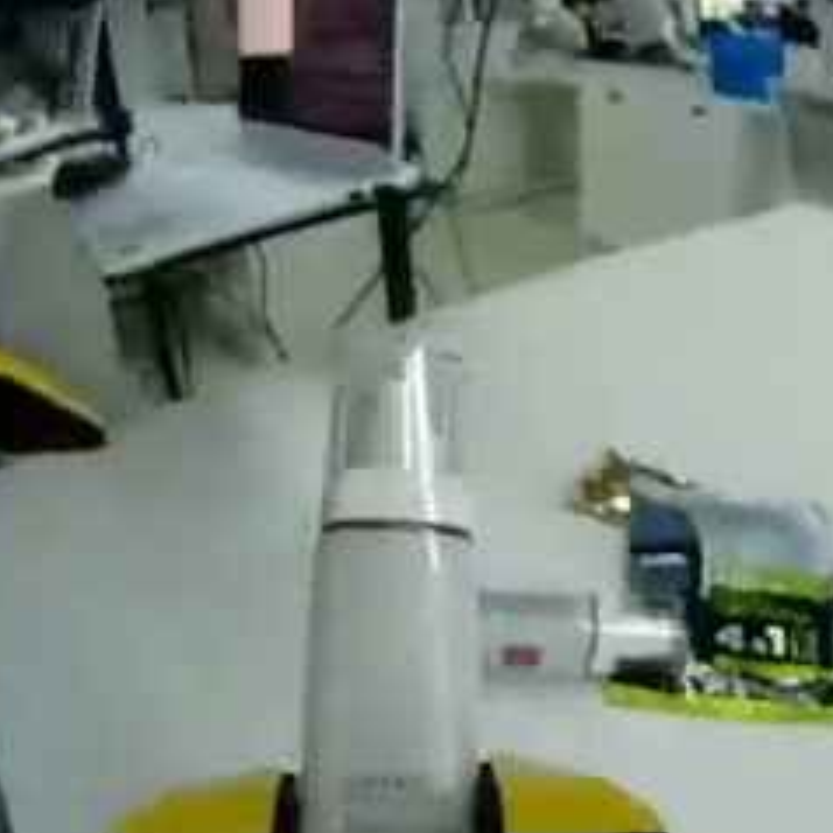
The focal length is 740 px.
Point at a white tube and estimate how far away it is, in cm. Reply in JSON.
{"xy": [386, 789], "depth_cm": 10.3}
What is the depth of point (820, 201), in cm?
167.8
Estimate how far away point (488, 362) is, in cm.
57.8
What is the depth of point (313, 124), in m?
0.648
